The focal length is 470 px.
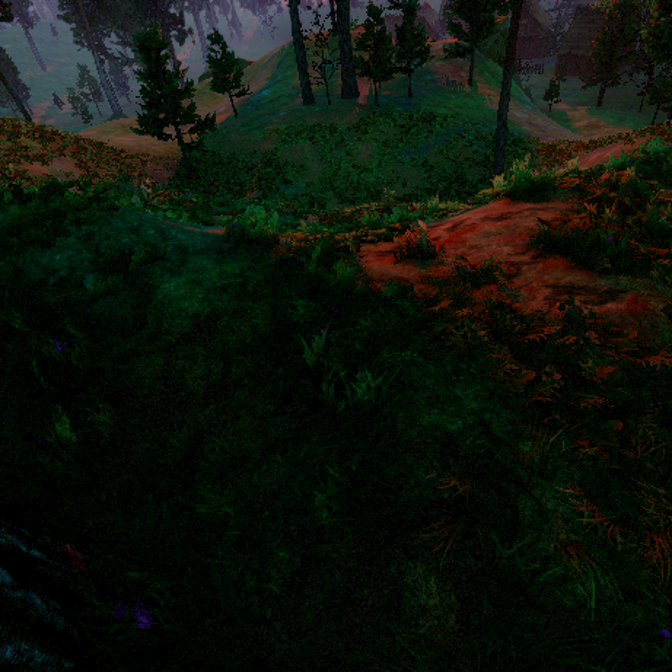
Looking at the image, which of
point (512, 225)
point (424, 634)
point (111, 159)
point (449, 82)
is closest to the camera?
point (424, 634)

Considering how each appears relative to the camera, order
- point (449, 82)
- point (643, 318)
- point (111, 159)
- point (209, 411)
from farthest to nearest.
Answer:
point (449, 82) > point (111, 159) > point (643, 318) > point (209, 411)

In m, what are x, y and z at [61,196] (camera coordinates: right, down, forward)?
(-2.60, -1.31, 4.45)

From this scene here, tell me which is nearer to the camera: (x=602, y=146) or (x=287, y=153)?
(x=602, y=146)

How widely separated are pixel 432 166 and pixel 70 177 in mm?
21786

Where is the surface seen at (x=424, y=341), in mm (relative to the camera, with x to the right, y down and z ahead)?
(577, 48, 3076)

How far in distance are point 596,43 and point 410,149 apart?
40.8 metres

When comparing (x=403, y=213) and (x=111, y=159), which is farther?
(x=111, y=159)

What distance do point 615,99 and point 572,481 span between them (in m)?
82.6

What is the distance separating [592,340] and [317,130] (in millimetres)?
35560

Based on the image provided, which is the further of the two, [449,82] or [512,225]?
[449,82]

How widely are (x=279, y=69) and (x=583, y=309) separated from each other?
2274 inches

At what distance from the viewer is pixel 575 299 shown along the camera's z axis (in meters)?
3.49

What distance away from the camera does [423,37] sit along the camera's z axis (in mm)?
36258

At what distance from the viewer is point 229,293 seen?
3.56 m

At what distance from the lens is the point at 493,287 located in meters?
3.82

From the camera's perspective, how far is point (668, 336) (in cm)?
318

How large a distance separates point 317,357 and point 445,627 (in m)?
1.43

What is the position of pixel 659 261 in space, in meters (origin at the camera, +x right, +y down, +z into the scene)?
(2.66, -0.60, 4.00)

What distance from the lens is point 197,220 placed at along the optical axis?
1348 centimetres

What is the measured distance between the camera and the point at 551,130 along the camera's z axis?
38310mm

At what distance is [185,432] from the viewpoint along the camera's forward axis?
266 centimetres

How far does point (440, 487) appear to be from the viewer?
2142 millimetres
